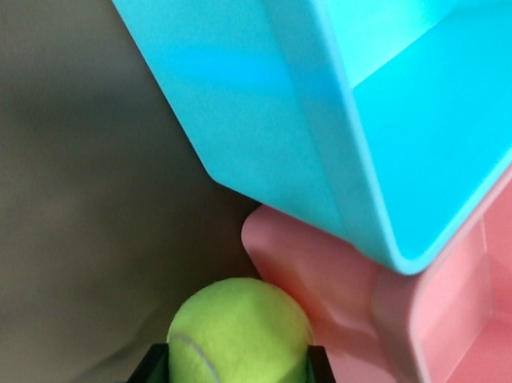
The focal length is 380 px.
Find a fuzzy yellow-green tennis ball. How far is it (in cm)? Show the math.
Location: (239, 336)
Edges: (169, 360), (306, 360)
Size in the image = 306 - 169 = 137 px
Physical size: about 5.3 cm
Distance = focal length * physical size / size in the image = 380 * 5.3 / 137 = 14.7 cm
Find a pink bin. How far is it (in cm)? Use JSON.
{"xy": [468, 336], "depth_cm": 39.8}
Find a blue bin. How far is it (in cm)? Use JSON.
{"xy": [444, 70], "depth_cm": 19.9}
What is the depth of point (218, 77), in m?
0.106
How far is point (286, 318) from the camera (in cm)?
14.9
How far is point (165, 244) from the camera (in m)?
0.165
